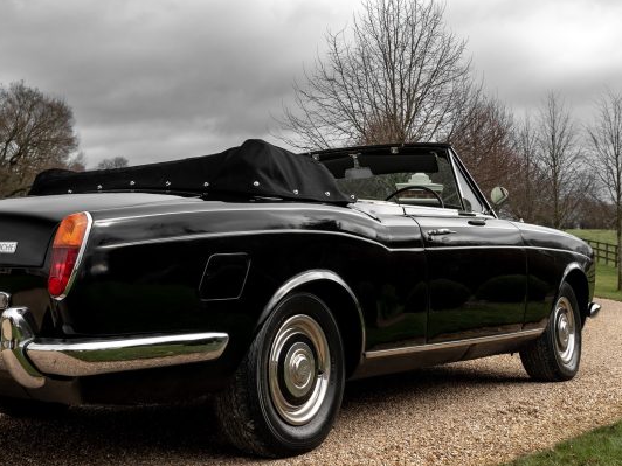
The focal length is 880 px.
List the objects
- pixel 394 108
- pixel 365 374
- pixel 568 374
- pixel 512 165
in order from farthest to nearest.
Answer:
pixel 512 165
pixel 394 108
pixel 568 374
pixel 365 374

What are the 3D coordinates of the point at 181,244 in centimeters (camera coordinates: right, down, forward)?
(-53, 5, 353)

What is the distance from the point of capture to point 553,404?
5.66 m

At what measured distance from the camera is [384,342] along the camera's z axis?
15.2ft

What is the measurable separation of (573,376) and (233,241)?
3928 millimetres

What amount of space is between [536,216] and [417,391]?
2994 centimetres

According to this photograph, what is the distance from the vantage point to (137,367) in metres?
3.37

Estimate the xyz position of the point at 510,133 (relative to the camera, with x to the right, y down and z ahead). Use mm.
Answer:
(6453, -3257, 29048)

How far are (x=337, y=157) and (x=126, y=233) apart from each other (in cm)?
301

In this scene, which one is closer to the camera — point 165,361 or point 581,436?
point 165,361

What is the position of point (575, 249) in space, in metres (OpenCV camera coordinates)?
(1.98, 0.12, 6.78)

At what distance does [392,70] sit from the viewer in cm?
1775

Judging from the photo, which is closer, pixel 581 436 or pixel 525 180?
pixel 581 436

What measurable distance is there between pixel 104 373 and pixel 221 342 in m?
0.54

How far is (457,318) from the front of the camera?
5217 millimetres

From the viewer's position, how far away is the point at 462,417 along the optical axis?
5189 millimetres

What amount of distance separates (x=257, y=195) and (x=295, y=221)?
0.22 m

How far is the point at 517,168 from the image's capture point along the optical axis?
84.7ft

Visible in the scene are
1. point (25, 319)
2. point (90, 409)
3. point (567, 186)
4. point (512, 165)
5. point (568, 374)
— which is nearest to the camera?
point (25, 319)

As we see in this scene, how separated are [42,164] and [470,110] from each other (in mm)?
28083

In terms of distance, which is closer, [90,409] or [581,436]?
[581,436]

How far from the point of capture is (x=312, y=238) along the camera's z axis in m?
4.12

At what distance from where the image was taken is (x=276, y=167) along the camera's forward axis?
4.29 meters
